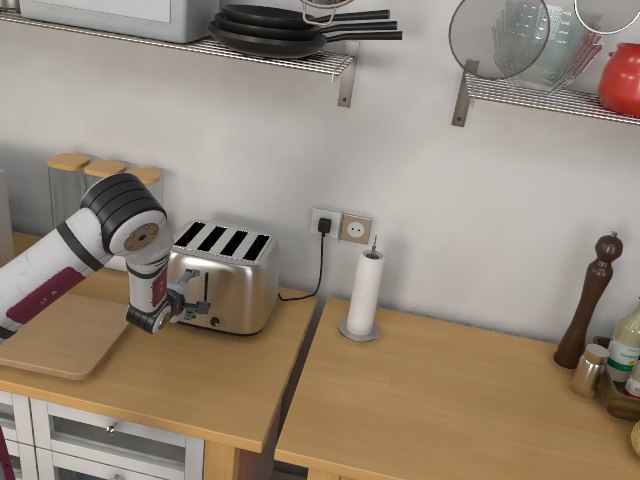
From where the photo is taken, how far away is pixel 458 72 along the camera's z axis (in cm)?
150.7

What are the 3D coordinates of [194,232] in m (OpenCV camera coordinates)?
(-0.356, -0.021, 1.691)

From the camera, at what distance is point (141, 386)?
1377 mm

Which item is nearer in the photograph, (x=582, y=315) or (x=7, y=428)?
(x=7, y=428)

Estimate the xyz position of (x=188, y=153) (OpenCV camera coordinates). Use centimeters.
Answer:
(-38.3, -25.2, 173.9)

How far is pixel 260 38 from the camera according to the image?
1.269 m

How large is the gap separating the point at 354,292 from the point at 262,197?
1.305 ft

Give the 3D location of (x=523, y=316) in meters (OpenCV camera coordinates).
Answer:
(0.599, 0.225, 1.758)

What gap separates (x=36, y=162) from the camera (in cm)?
184.7

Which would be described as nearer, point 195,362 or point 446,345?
point 195,362

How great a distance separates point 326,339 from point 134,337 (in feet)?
1.655

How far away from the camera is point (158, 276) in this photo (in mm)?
1035

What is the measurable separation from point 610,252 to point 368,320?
640 millimetres

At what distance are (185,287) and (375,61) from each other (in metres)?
0.749

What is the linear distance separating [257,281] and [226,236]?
7.25 inches

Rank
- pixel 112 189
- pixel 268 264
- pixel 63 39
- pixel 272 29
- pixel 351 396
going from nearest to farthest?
1. pixel 112 189
2. pixel 272 29
3. pixel 351 396
4. pixel 268 264
5. pixel 63 39

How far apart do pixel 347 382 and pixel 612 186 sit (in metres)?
0.854

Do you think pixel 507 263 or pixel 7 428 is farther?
pixel 507 263

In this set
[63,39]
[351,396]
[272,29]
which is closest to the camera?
[272,29]

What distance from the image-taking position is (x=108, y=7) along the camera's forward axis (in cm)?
133.1

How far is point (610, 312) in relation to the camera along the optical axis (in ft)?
5.582

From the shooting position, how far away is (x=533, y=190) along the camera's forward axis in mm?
1596

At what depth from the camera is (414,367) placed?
156.9 cm
